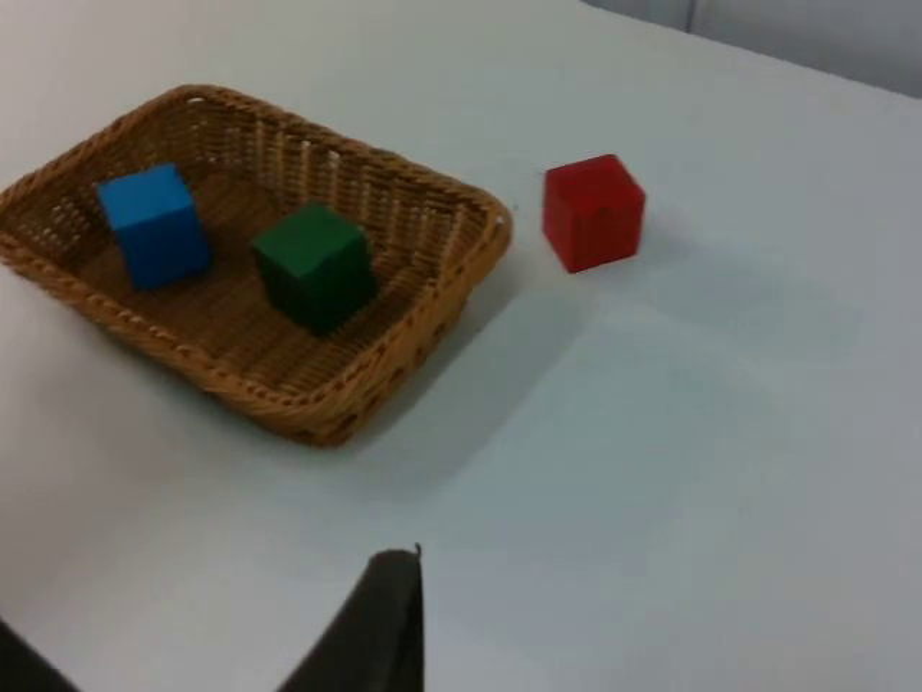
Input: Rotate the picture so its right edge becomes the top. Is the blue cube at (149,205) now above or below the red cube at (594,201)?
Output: below
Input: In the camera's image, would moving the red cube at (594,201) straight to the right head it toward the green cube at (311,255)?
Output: no
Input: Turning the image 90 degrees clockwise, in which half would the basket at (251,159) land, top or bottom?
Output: top
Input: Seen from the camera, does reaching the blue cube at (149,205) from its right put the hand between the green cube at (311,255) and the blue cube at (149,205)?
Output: yes
